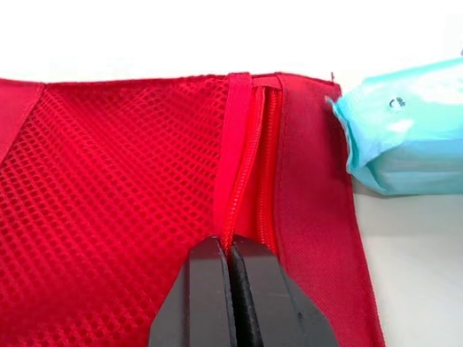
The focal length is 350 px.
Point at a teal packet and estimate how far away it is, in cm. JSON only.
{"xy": [408, 119], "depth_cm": 12.1}
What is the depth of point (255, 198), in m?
0.118
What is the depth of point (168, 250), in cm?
11.5
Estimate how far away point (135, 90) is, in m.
0.163
